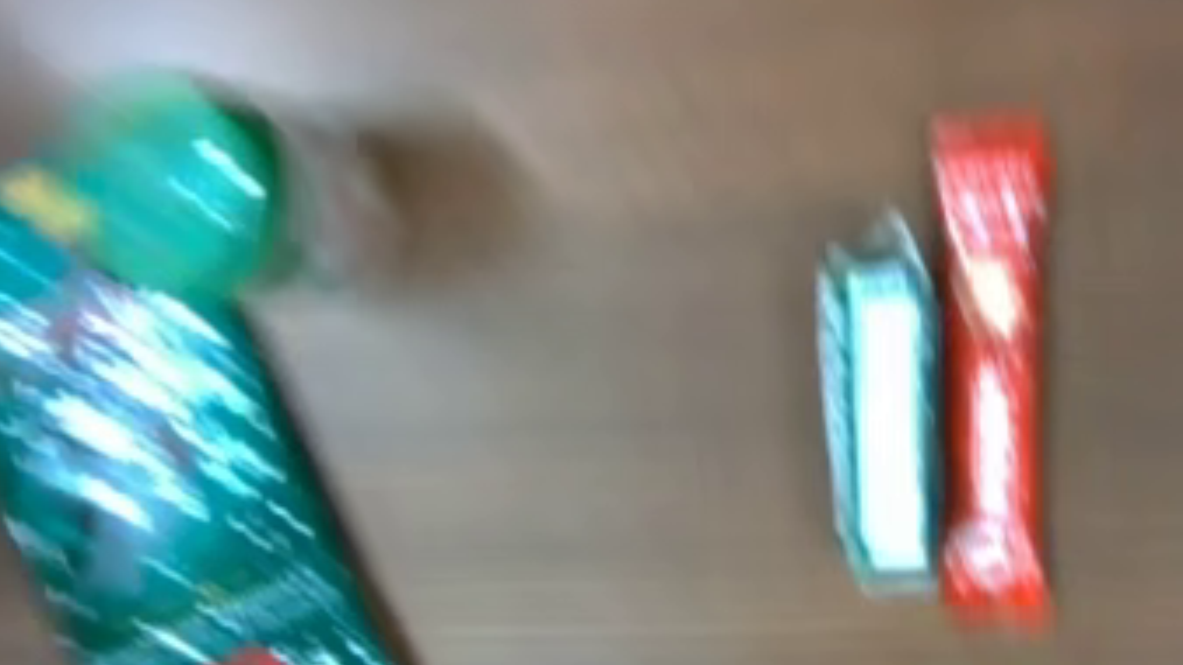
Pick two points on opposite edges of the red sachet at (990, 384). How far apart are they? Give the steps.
Physical size ≈ 16.0 cm
Edge pixels: (990, 117), (990, 617)
Size in the image = 617 - 117 = 500 px
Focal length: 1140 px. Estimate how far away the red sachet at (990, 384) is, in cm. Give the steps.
Distance from the camera = focal length × physical size / size in the image = 1140 × 16.0 / 500 = 36.5 cm
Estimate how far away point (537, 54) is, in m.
0.39
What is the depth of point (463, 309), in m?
0.41
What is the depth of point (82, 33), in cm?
42.9
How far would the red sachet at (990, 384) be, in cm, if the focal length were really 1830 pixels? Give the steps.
Distance from the camera = focal length × physical size / size in the image = 1830 × 16.0 / 500 = 58.6 cm
